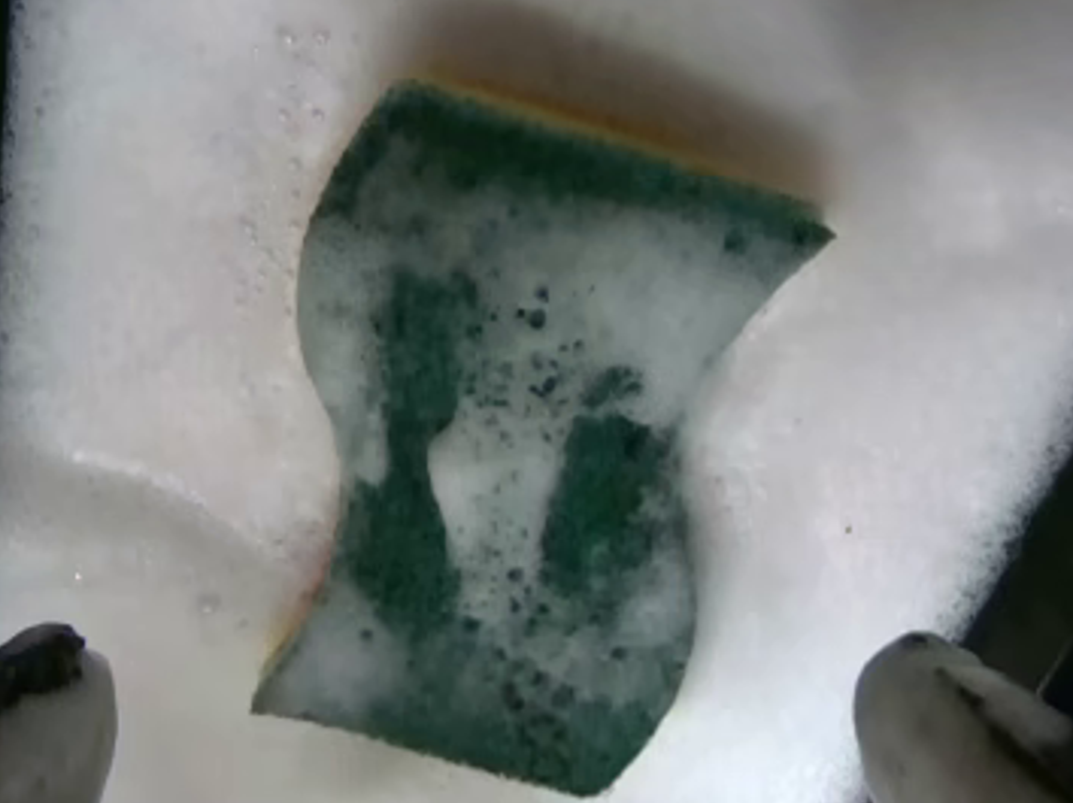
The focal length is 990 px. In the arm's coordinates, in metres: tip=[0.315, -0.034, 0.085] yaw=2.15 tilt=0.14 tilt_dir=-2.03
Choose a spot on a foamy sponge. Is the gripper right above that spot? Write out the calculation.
Foamy sponge: at (541, 271)
Going straight down, the gripper lands at: (506, 431)
Offset right in the image ≈ 0.005 m
Offset up in the image ≈ 0.026 m
Image right, in the arm's axes = (cos(yaw), sin(yaw)) = (cos(2.15), sin(2.15)) = (-0.547, 0.837)
Image up, in the arm's axes = (-sin(yaw), cos(yaw)) = (-0.837, -0.547)
Move = offset right * image right + offset up * image up = 0.005 * (-0.547, 0.837) + 0.026 * (-0.837, -0.547) = (-0.024, -0.010) m
Target = tip + move = (0.315, -0.034) + (-0.024, -0.010) = (0.291, -0.044) m
Distance to move = sqrt((-0.024)^2 + (-0.010)^2) = 0.026 m
Lined up (within 0.02 m)? 0.026 >= 0.02, so no
